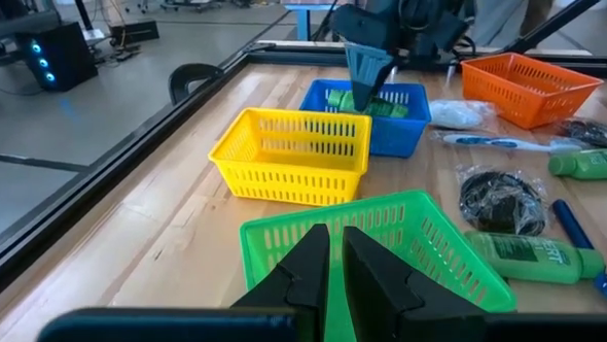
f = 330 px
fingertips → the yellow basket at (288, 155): 33.1 cm
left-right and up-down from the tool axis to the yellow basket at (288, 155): 3.4 cm left; 5.1 cm down
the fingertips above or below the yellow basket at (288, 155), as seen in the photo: below
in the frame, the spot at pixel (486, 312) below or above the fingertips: below
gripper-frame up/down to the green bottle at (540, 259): 8.6 cm down
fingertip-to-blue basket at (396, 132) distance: 31.6 cm
